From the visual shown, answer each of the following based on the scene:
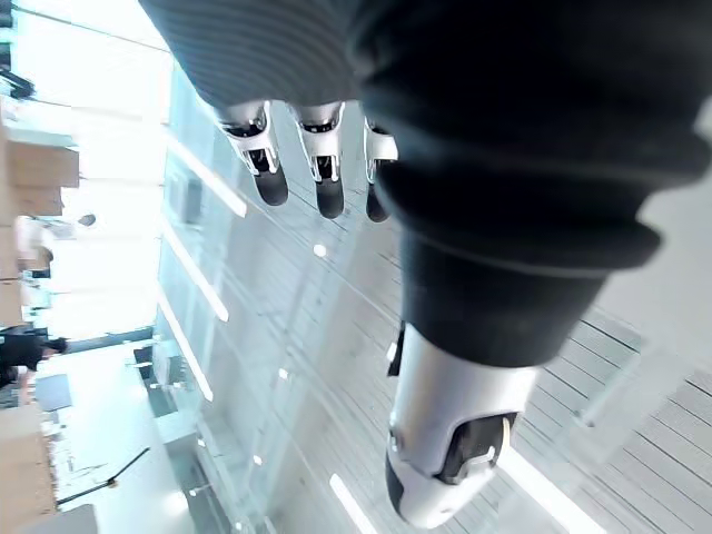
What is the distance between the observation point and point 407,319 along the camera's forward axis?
0.073m

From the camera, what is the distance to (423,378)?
0.073m

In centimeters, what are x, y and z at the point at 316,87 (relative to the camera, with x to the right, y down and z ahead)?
(-1.1, -4.0, 7.2)

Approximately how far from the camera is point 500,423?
3.90 inches

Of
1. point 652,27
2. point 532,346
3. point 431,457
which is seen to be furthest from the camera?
point 431,457

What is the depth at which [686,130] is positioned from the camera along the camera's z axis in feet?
0.148

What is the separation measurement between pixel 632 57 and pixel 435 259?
0.037m

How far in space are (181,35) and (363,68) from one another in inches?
1.44

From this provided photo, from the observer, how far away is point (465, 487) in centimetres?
11.0

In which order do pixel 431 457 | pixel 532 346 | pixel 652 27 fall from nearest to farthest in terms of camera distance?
pixel 652 27
pixel 532 346
pixel 431 457

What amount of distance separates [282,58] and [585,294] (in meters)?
0.070

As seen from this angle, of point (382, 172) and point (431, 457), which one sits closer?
point (382, 172)

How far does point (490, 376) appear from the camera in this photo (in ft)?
0.208

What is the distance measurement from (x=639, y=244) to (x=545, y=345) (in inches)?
0.88

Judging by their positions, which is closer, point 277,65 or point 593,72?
point 593,72

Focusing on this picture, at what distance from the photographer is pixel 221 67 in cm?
6.9

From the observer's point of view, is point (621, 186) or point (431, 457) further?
point (431, 457)

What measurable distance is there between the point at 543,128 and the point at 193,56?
0.219 feet

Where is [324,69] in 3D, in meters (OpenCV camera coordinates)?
(-0.008, -0.041, 0.068)

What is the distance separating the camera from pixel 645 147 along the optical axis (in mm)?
44

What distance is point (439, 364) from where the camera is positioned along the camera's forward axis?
6.7cm

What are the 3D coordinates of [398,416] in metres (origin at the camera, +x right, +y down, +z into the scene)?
(0.011, 0.047, 0.112)
